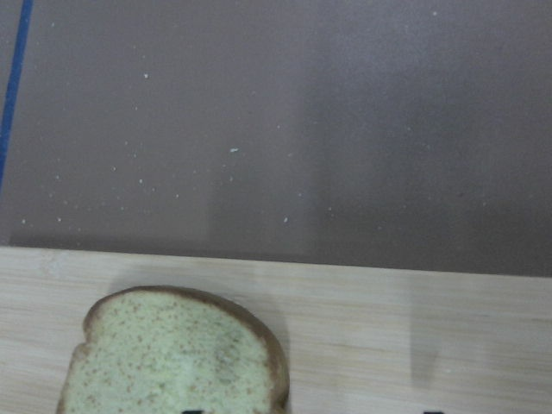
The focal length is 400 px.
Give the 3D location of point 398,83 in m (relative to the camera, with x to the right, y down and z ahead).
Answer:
(0.064, -0.065, 0.211)

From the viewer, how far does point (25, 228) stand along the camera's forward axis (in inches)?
10.30

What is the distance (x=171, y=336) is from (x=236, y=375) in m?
0.036

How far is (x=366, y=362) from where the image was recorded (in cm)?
17.9

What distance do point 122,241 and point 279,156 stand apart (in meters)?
0.108

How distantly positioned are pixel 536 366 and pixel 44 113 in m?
0.315

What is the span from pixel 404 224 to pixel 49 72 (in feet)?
0.842

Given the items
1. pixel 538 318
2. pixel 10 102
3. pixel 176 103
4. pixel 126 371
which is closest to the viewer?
pixel 538 318

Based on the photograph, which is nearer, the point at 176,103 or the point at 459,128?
the point at 459,128

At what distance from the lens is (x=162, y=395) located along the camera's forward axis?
18.2 cm

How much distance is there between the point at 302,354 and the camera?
187 millimetres

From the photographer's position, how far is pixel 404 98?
0.685 ft

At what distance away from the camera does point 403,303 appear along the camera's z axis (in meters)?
0.179

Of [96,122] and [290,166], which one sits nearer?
[290,166]

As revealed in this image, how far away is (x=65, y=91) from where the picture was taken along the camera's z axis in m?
0.270

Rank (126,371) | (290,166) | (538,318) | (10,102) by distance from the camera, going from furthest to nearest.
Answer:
(10,102) > (290,166) > (126,371) > (538,318)

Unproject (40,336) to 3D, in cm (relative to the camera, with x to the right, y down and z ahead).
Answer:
(-13.5, 7.5, 22.7)

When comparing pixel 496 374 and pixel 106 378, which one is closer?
pixel 496 374

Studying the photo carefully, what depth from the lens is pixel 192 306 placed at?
0.186m

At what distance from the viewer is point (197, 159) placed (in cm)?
23.6

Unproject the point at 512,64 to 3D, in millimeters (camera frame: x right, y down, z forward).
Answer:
(117, -70, 197)

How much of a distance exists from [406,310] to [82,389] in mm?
159

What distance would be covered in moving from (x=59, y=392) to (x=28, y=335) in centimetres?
3.8
